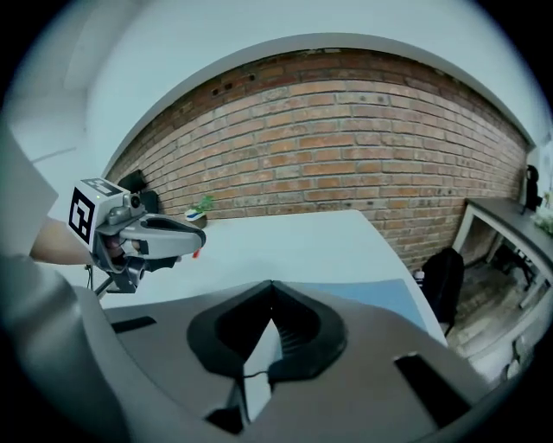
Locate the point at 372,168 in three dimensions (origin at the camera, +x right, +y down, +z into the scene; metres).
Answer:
(0.434, -0.219, 0.475)

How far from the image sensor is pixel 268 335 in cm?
15.5

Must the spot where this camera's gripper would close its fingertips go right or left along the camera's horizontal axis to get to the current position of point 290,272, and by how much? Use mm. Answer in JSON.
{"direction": "right", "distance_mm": 42}

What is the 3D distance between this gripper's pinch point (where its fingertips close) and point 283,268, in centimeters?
18.3

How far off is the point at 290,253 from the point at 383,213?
56.1 centimetres

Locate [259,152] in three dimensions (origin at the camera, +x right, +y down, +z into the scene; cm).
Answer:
(-6.6, -29.7, 55.8)

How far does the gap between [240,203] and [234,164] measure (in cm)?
20.4

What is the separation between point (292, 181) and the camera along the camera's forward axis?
1.912 ft

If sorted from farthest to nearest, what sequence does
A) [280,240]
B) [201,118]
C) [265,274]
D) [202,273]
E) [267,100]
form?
[201,118] → [267,100] → [280,240] → [202,273] → [265,274]

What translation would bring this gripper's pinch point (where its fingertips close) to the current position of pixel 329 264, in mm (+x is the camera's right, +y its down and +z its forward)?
(127, 47, 156)

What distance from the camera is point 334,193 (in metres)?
0.562

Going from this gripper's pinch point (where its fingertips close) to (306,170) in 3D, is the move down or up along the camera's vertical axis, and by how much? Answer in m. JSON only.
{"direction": "up", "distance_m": 0.265}

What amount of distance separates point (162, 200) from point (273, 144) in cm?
92.3

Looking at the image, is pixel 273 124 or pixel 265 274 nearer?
pixel 265 274

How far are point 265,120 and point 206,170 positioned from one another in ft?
1.324

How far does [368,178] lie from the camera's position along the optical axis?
1.634 ft

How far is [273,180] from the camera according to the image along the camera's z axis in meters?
0.600

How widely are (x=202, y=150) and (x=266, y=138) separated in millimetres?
360

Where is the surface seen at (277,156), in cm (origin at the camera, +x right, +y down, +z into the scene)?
(1.6, -27.5, 54.9)

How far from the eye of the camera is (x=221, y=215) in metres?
0.751

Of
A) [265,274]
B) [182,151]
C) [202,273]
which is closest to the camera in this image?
[265,274]

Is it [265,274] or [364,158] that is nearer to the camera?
[265,274]

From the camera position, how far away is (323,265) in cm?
26.4

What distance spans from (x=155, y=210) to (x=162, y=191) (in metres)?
0.161

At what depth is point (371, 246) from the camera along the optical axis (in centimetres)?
27.9

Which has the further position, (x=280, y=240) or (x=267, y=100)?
(x=267, y=100)

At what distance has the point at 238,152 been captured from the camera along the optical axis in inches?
22.72
